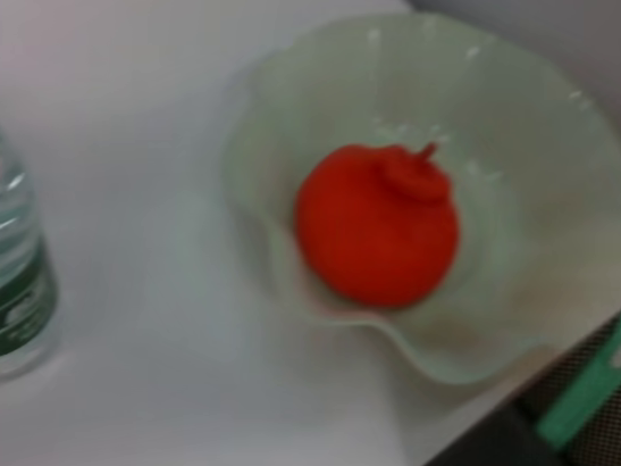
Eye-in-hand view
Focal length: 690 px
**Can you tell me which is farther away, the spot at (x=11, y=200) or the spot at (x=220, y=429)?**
spot at (x=220, y=429)

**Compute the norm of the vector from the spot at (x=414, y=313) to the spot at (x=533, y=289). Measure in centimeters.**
6.3

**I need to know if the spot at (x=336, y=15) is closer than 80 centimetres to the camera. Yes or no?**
Yes

